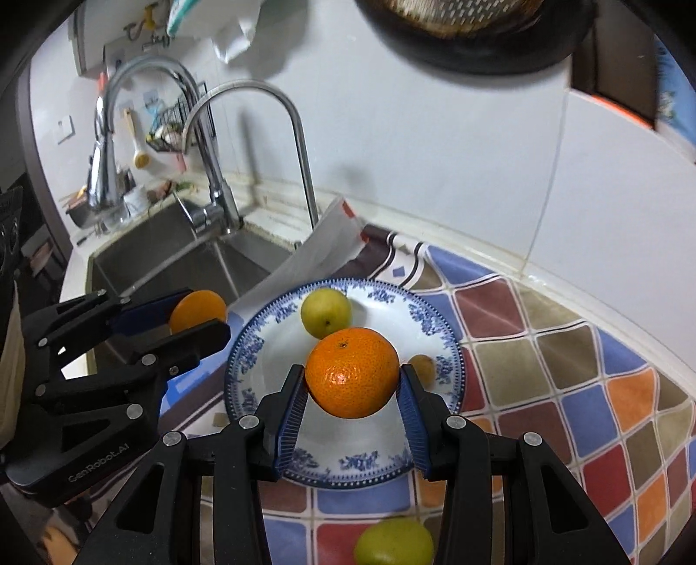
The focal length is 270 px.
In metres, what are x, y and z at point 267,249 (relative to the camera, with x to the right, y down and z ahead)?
(-0.136, -0.080, 0.417)

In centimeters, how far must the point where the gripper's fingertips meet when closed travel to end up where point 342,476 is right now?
9.5

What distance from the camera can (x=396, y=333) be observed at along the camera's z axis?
0.257m

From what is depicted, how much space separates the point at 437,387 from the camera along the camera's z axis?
0.681 feet

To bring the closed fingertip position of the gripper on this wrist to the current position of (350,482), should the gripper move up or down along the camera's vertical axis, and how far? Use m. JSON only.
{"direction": "down", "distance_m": 0.092}

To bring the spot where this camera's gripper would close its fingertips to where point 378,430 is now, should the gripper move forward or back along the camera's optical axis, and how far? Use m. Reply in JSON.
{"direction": "forward", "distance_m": 0.061}

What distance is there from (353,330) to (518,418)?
181 millimetres

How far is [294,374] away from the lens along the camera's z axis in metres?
0.108

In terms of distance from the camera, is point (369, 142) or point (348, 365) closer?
point (348, 365)

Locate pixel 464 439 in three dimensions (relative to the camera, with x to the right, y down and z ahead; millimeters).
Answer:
(33, 42, 67)

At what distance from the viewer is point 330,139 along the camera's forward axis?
12.39 inches

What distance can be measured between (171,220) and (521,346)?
0.819 meters

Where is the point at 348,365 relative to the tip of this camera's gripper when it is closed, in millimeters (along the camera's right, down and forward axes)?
(-2, -10, -24)

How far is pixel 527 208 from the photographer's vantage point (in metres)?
0.206

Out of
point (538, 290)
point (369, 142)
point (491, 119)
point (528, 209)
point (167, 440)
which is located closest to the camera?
point (167, 440)

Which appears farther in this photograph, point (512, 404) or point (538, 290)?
point (538, 290)

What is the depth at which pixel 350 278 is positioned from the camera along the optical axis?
1.001ft

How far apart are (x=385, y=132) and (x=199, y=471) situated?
1.059 ft

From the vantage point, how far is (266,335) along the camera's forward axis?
0.855ft

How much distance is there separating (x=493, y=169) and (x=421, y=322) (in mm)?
168

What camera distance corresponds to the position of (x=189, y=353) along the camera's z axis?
0.344 feet

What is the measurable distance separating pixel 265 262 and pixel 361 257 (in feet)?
0.505

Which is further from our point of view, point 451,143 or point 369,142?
point 369,142

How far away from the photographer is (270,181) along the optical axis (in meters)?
0.462

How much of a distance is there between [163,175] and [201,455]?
3.405ft

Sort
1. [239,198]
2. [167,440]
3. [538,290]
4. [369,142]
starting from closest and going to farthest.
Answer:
[167,440], [538,290], [369,142], [239,198]

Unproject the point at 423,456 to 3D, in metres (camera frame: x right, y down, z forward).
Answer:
(0.022, 0.048, 0.070)
